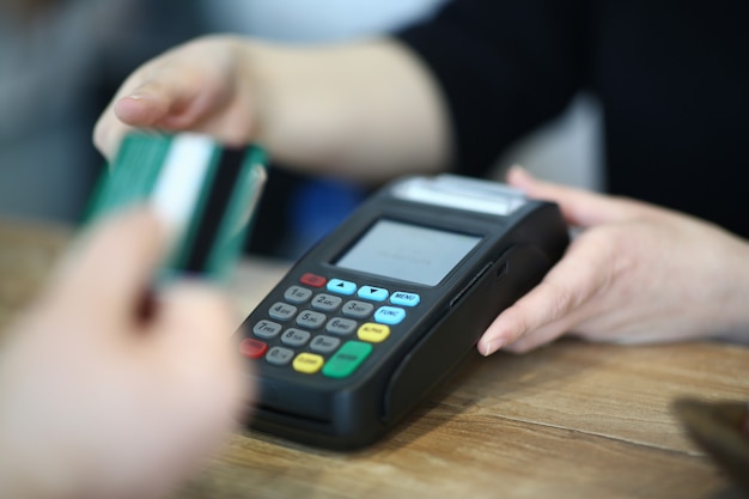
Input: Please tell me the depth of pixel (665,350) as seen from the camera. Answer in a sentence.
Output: The camera is separated from pixel (665,350) by 666 mm.
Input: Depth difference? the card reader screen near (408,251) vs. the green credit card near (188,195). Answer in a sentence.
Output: The distance from the camera to the card reader screen near (408,251) minus the distance to the green credit card near (188,195) comes out to 107 mm.
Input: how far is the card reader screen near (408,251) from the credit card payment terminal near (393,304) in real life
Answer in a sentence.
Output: The 3D distance between the credit card payment terminal near (393,304) and the card reader screen near (408,251) comes to 46 mm.
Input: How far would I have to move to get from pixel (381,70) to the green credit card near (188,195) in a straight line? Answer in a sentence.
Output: The estimated distance from the green credit card near (188,195) to pixel (381,70) is 414 mm.
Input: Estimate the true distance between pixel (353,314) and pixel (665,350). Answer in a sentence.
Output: The 3D distance between pixel (353,314) and pixel (665,350) comes to 161 mm.
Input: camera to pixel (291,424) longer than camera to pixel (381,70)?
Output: Nope.
